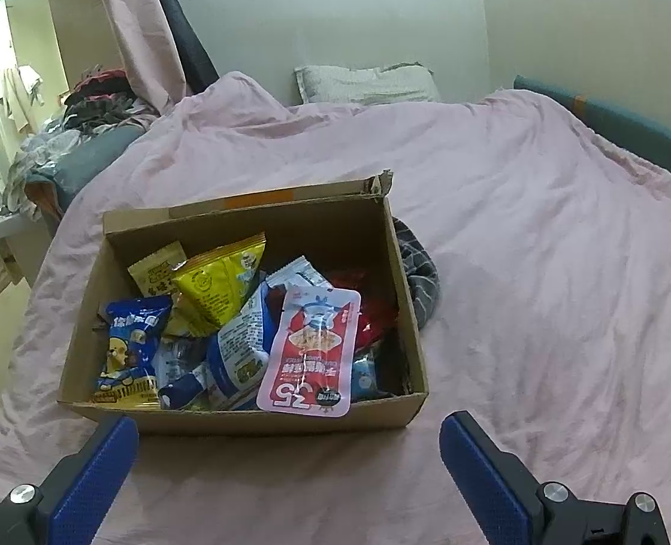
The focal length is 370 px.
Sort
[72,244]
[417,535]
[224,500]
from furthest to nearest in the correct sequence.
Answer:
[72,244], [224,500], [417,535]

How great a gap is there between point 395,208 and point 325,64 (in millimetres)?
1274

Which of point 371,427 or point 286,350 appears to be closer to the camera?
point 286,350

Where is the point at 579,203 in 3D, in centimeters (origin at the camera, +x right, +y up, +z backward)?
(47.5, 14.3, -59.7)

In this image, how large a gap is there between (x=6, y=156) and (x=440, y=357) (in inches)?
129.83

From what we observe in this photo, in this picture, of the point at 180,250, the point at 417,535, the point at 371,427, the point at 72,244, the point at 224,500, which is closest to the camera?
the point at 417,535

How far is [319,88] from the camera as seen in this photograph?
1.458 m

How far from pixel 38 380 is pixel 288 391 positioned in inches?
14.19

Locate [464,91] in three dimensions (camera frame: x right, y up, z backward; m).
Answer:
(0.666, 0.917, -1.630)

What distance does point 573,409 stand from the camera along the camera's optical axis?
0.880ft

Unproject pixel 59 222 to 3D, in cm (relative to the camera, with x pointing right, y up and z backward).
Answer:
(-47.4, 10.2, -51.1)

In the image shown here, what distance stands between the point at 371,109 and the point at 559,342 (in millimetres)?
941

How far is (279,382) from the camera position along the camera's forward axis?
233mm

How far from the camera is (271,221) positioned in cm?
34.0

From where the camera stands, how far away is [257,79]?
1.522 meters

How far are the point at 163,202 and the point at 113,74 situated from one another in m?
0.733

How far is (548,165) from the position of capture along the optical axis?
2.420 ft

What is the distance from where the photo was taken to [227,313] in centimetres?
29.8

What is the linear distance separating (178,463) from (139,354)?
0.100m

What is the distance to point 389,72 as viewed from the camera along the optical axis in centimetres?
152.5

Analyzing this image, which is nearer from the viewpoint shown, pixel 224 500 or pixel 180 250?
pixel 224 500

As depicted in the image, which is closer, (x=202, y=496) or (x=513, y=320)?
(x=202, y=496)

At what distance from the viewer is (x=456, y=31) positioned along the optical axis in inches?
58.03
